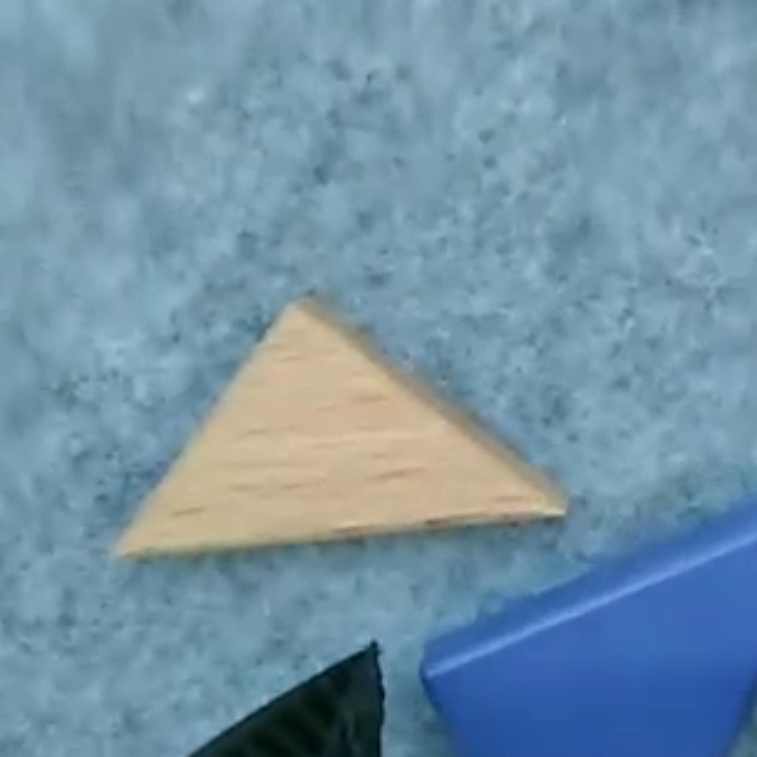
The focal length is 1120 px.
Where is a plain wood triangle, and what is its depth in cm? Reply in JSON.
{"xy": [326, 443], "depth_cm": 11.1}
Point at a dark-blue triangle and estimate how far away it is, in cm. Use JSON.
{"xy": [636, 688], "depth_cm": 11.5}
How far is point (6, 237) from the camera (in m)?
0.117
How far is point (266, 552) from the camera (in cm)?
12.5
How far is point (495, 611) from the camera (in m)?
0.124
